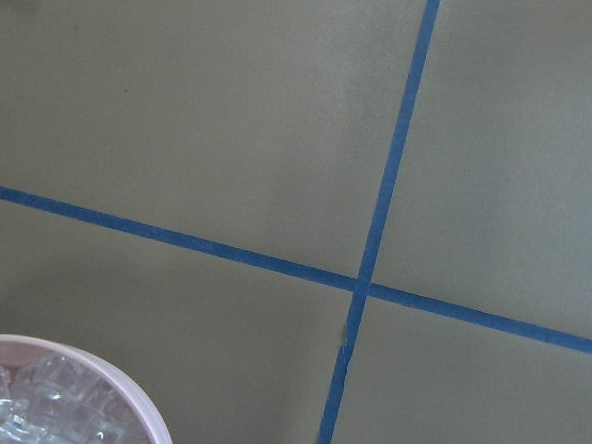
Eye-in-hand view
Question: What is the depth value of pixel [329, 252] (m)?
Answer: 0.369m

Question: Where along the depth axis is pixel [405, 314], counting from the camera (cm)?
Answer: 35.9cm

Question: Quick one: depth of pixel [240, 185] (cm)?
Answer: 38.0cm

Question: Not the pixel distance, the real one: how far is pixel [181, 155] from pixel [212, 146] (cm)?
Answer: 2.5cm

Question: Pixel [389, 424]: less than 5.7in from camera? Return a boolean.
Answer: false

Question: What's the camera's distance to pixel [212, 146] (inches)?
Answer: 15.2in

